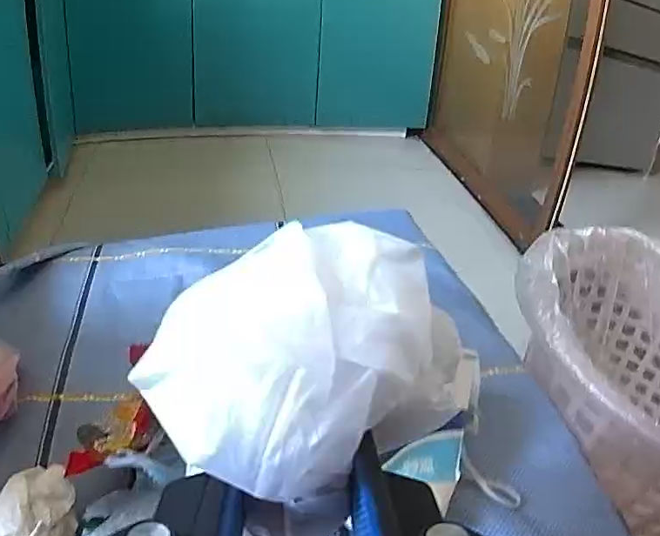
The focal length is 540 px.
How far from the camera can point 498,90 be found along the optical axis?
4.764ft

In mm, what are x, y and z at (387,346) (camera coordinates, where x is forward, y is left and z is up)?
(97, -11, -14)

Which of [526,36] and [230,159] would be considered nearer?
[526,36]

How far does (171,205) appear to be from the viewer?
1394 millimetres

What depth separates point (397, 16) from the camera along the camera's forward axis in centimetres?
168.4

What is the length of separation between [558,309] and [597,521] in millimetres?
137

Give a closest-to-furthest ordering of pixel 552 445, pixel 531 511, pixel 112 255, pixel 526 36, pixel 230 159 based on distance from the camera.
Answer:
pixel 531 511, pixel 552 445, pixel 112 255, pixel 526 36, pixel 230 159

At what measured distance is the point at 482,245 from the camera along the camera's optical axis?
4.533 ft

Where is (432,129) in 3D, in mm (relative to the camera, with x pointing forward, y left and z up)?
(1916, -381, 516)

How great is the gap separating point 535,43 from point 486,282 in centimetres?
63.7

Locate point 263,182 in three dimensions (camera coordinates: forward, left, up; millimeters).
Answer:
(1548, 193, 253)

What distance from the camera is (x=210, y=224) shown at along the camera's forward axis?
133.2 cm

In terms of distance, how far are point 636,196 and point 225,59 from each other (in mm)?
1609

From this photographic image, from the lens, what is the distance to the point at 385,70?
70.42 inches

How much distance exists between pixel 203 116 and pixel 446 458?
5.586 ft

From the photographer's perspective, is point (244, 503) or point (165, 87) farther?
point (165, 87)

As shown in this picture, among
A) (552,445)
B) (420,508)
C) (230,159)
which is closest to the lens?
(420,508)

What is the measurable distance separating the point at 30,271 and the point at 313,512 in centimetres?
40.2

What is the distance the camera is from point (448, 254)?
1.334 metres

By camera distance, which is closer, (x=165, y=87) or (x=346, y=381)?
(x=346, y=381)

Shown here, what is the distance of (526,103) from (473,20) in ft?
1.401

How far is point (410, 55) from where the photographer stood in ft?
5.818

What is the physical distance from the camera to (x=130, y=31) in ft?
4.997
